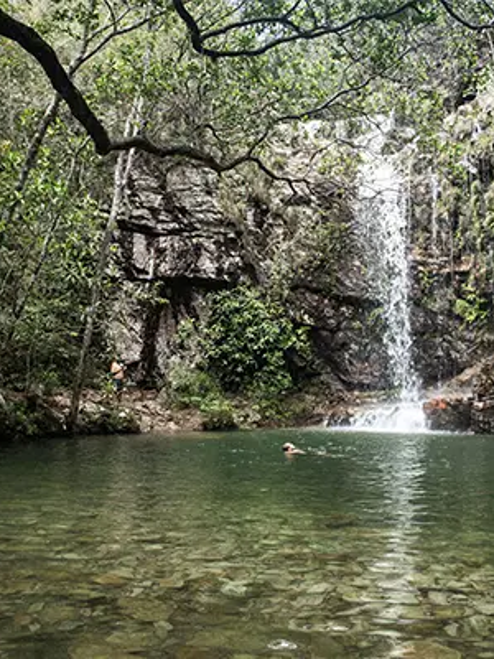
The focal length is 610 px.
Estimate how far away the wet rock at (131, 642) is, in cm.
297.3
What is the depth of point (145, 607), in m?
3.390
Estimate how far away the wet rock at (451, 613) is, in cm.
341.8
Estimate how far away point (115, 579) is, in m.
3.918
